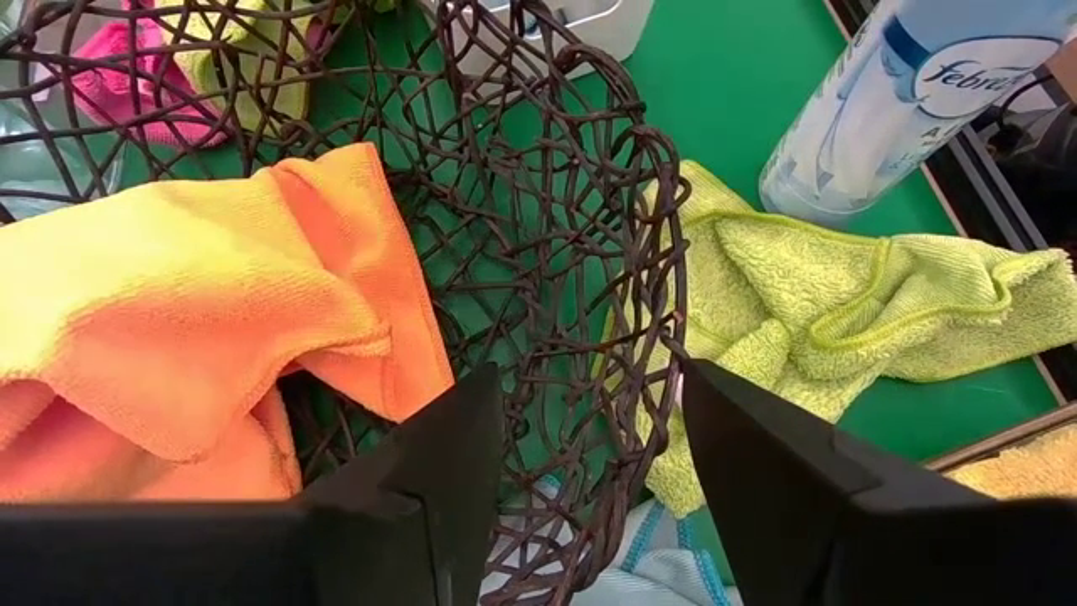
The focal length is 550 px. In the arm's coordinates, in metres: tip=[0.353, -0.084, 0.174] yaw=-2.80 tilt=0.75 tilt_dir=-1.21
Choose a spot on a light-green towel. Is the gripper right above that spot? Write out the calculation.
Light-green towel: pixel (843, 288)
Going straight down, the gripper lands at: (565, 472)
Offset right in the picture ~ 0.142 m
Offset up in the picture ~ 0.088 m
Picture right, in the arm's axes = (cos(yaw), sin(yaw)) = (cos(-2.80), sin(-2.80)) = (-0.942, -0.335)
Picture up, in the arm's axes = (-sin(yaw), cos(yaw)) = (0.335, -0.942)
Move = offset right * picture right + offset up * picture up = 0.142 * (-0.942, -0.335) + 0.088 * (0.335, -0.942) = (-0.104, -0.130) m
Goal = tip + move = (0.353, -0.084) + (-0.104, -0.130) = (0.249, -0.214) m
Distance to move = sqrt((-0.104)**2 + (-0.130)**2) = 0.166 m
Lined up (within 0.02 m)? 0.166 >= 0.02, so no
